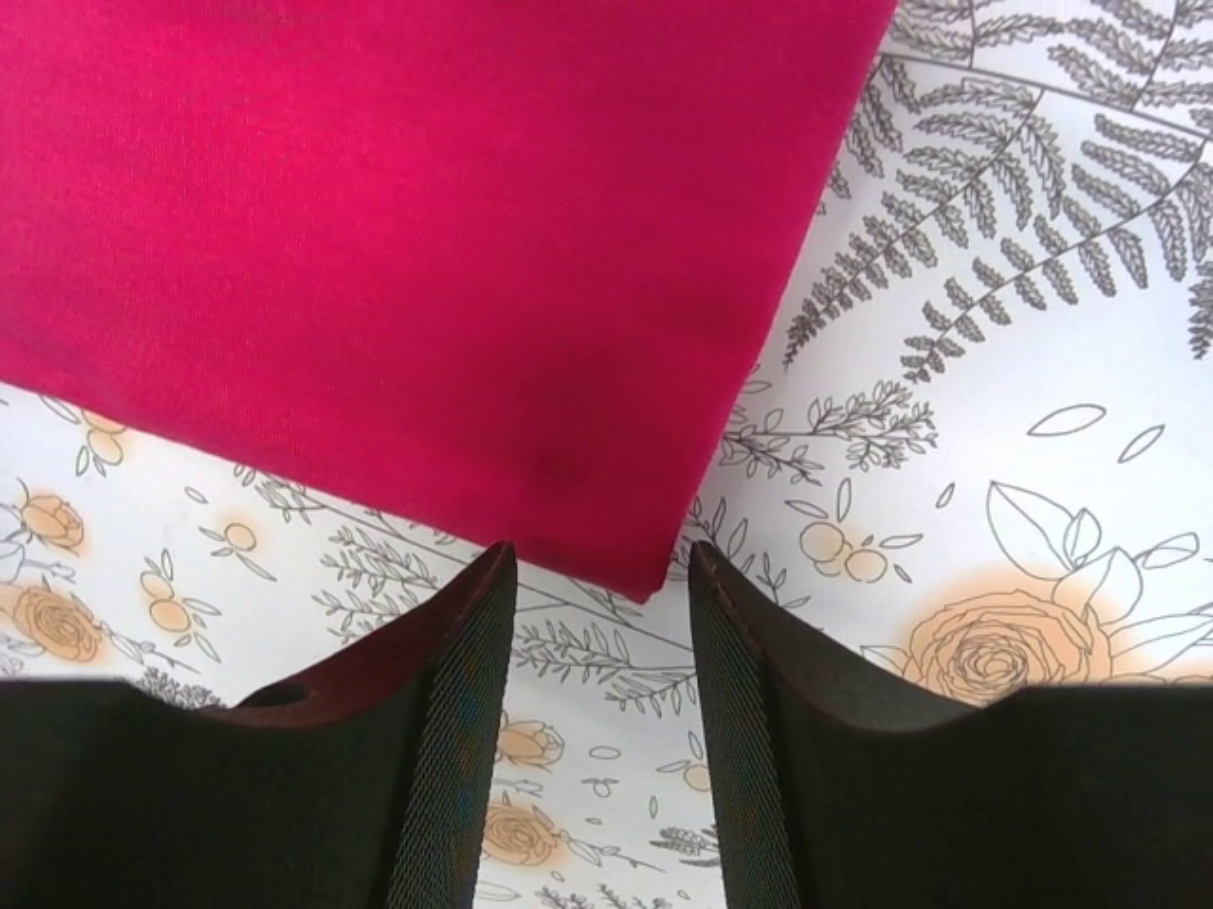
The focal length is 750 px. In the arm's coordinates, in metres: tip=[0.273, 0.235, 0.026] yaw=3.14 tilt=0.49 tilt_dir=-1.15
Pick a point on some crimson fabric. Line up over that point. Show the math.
Crimson fabric: at (440, 264)
Going straight down, the gripper lands at: (608, 539)
Error right in the picture ≈ -0.030 m
Error up in the picture ≈ 0.056 m
Picture right, in the arm's axes = (cos(yaw), sin(yaw)) = (cos(3.14), sin(3.14)) = (-1.000, 0.002)
Picture up, in the arm's axes = (-sin(yaw), cos(yaw)) = (-0.002, -1.000)
Move = error right × picture right + error up × picture up = -0.030 × (-1.000, 0.002) + 0.056 × (-0.002, -1.000) = (0.030, -0.056) m
Goal = tip + move = (0.273, 0.235) + (0.030, -0.056) = (0.303, 0.179) m
Distance to move = √(0.030² + (-0.056)²) = 0.064 m
Lined up already (within 0.02 m)? 0.064 ≥ 0.02, so no
